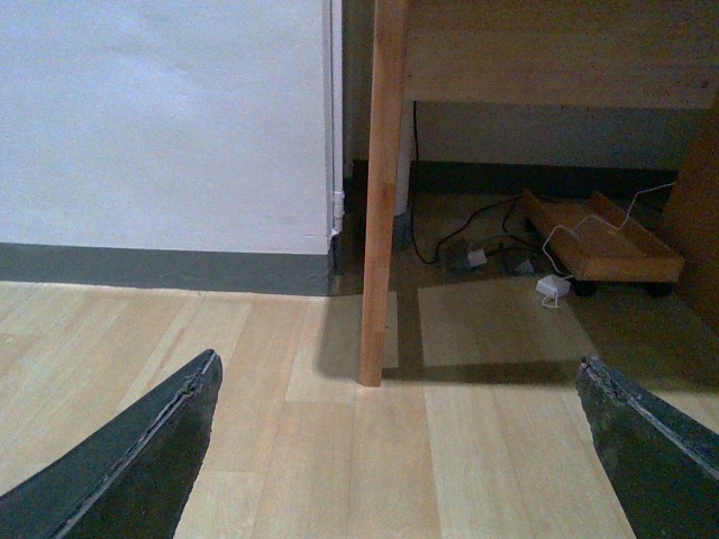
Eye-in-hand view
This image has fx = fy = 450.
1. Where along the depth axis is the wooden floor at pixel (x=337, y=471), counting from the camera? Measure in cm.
66.0 cm.
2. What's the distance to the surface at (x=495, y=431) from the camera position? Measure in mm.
725 mm.
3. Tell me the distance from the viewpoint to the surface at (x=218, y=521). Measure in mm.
591 mm.
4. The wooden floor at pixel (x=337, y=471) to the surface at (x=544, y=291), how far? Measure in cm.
67.3 cm.
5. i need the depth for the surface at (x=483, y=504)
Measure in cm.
61.5 cm.
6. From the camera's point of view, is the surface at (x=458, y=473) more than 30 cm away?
Yes.
